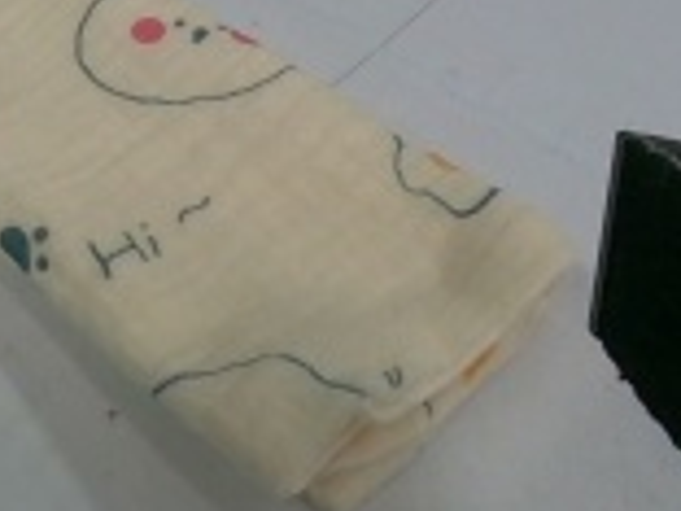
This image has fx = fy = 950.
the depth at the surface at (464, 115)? 21.1 cm
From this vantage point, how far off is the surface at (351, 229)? 17.9 cm
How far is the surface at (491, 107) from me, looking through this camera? 21.3 cm
